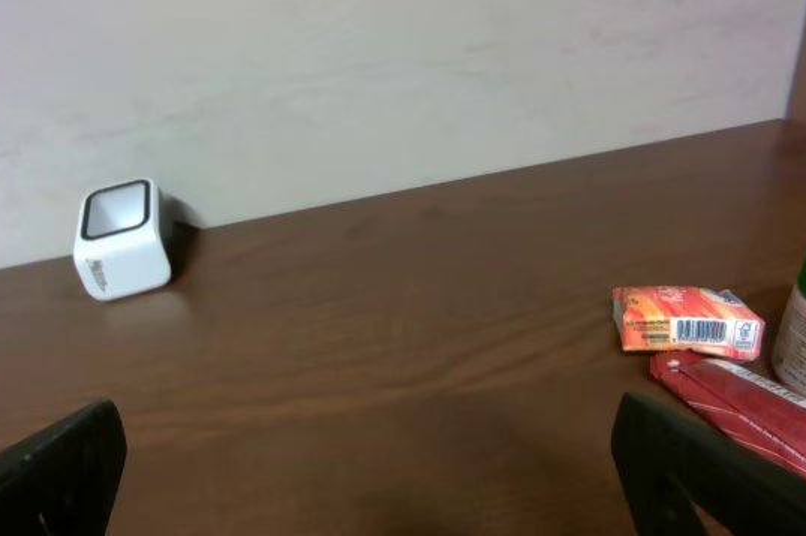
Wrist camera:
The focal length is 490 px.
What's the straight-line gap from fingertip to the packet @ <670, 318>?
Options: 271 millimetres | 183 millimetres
271 millimetres
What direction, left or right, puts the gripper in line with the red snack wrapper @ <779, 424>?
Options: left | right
right
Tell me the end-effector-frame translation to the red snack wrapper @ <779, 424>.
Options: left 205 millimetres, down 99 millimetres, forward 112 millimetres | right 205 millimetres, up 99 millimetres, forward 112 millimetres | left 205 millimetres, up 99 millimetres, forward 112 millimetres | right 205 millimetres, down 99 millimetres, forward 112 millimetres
right 205 millimetres, down 99 millimetres, forward 112 millimetres
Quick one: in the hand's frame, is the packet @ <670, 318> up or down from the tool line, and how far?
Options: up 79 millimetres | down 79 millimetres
down 79 millimetres
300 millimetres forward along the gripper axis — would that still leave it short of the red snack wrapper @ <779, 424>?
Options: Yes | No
No
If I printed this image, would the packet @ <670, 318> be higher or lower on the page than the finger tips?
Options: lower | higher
higher
